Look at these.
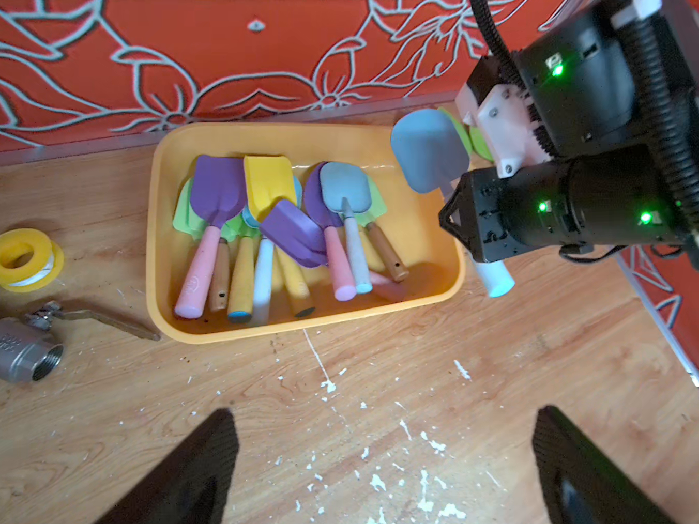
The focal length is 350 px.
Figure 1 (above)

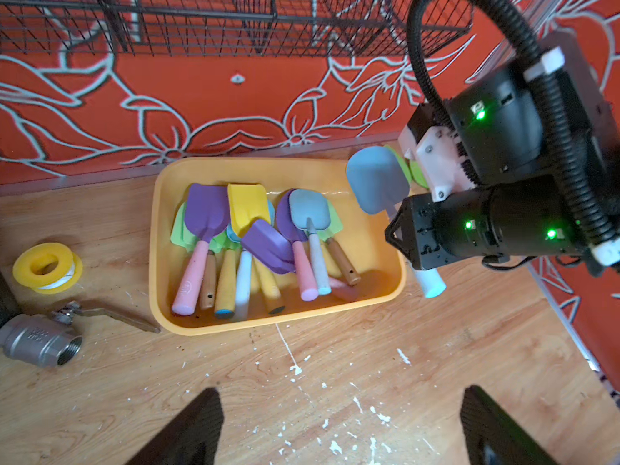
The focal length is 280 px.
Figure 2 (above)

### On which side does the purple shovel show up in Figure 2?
left

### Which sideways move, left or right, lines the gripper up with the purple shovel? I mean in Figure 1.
left

